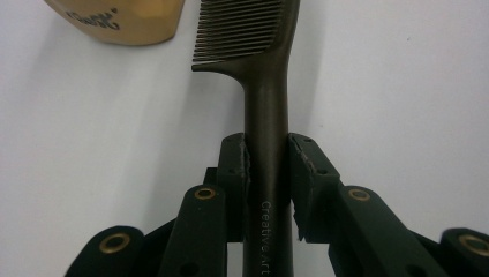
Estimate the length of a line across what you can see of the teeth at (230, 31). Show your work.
True span ≈ 3.5 cm
Opposite edges: (197, 31), (277, 31)
Span in pixels = 277 − 197 = 80 px
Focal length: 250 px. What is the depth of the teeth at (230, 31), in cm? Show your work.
Depth = focal length × true span / span in pixels = 250 × 3.5 / 80 = 10.9 cm
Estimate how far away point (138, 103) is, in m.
0.168
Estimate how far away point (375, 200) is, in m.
0.066
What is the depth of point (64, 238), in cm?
15.8
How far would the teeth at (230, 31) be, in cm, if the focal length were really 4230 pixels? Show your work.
Depth = focal length × true span / span in pixels = 4230 × 3.5 / 80 = 185.1 cm
